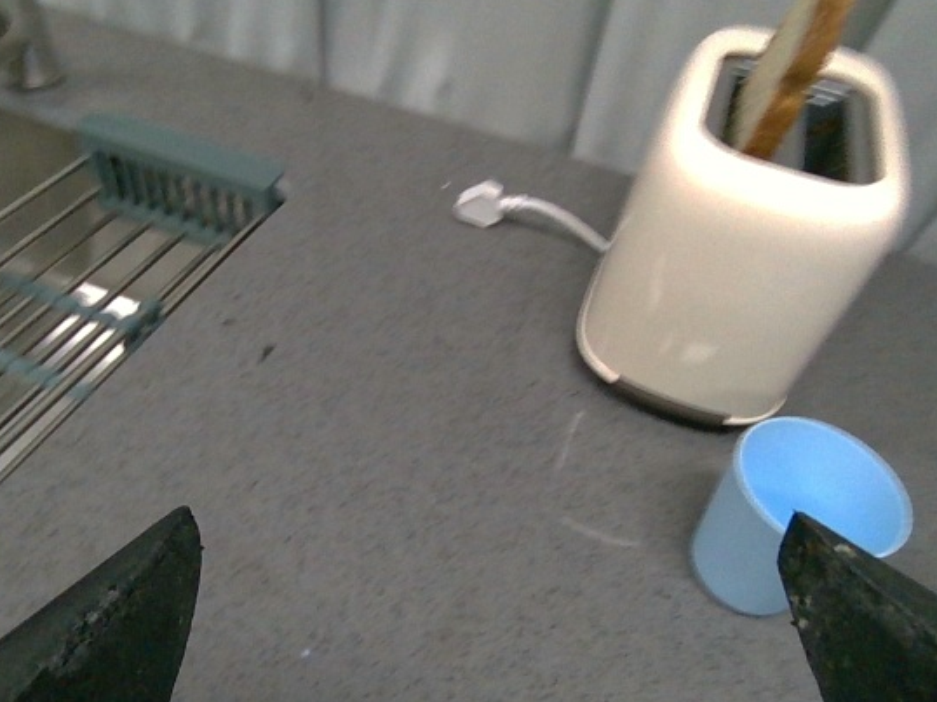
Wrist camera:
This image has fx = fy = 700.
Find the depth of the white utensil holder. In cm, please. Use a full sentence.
Measured from the camera, the white utensil holder is 35.7 cm away.
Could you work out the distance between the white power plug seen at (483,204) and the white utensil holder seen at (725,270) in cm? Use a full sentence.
Measured in 3D, the distance from the white power plug seen at (483,204) to the white utensil holder seen at (725,270) is 24.6 cm.
